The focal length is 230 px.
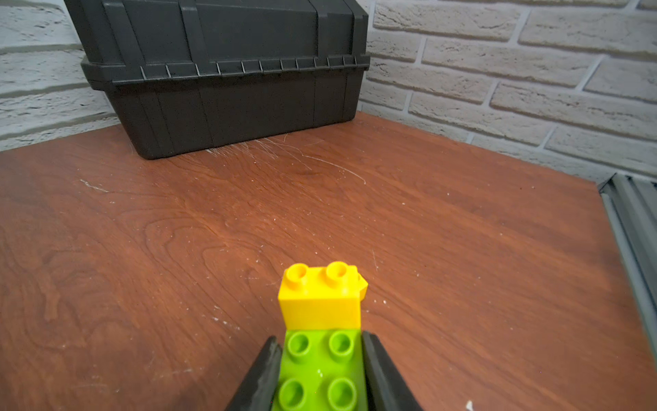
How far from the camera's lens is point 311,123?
17.22 inches

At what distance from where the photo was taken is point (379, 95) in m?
0.583

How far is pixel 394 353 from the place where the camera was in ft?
0.530

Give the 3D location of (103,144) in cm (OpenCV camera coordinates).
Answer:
(-34.5, -10.0, 36.1)

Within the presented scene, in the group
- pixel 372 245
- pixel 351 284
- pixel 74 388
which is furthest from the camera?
pixel 372 245

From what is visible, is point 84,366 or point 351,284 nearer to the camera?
point 351,284

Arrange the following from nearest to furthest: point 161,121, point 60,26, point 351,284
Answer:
point 351,284 → point 161,121 → point 60,26

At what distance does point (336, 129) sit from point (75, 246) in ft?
1.295

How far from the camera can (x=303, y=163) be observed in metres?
0.350

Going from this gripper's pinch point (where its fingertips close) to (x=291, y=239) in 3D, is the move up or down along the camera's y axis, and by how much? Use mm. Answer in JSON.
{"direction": "up", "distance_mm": 24}

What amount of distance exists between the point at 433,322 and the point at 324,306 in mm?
141

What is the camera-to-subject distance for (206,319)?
6.76 inches

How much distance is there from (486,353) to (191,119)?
0.405m

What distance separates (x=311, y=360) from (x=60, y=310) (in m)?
0.216

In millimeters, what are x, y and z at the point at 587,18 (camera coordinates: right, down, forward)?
(396, -272, 346)

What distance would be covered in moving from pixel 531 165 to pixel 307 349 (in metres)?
0.506

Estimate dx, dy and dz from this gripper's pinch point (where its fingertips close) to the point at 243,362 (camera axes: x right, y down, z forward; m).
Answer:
(-0.053, 0.042, 0.057)

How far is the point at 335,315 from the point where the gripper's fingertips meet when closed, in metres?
0.022

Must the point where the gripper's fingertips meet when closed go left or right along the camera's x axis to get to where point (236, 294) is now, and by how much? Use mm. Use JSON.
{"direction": "left", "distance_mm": 71}

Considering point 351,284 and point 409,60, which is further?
point 409,60

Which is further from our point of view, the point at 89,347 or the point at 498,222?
the point at 498,222

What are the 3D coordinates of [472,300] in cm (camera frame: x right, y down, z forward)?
(12.8, 7.0, 19.7)

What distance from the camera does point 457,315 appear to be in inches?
7.32

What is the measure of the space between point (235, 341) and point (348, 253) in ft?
0.383

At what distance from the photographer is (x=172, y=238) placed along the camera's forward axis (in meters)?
0.229

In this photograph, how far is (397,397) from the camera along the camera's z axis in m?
0.062

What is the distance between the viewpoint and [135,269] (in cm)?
20.1
